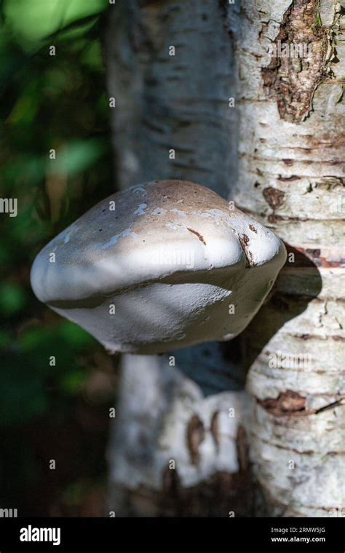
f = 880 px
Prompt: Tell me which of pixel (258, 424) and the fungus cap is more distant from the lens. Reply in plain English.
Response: Of pixel (258, 424) and the fungus cap, the more distant from the viewpoint is pixel (258, 424).

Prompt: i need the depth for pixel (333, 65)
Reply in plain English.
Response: In camera coordinates, pixel (333, 65) has a depth of 55.1 cm.

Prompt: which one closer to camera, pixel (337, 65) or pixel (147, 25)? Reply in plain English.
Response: In the depth comparison of pixel (337, 65) and pixel (147, 25), the closer one is pixel (337, 65).

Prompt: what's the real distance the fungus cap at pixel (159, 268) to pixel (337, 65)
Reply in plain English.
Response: The distance of the fungus cap at pixel (159, 268) from pixel (337, 65) is about 18.1 cm.

